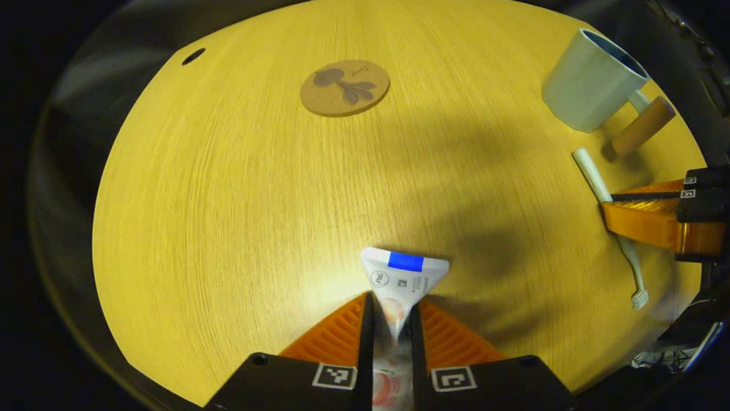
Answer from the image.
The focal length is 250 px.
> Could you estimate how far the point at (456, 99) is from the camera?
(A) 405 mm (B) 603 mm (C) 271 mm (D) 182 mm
D
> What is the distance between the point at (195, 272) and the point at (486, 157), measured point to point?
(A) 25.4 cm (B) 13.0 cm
A
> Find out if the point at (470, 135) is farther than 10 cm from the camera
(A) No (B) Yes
B
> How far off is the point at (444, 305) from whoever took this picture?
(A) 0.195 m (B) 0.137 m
B
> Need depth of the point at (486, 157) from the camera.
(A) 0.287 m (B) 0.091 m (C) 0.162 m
C
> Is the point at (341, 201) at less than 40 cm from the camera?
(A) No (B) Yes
B
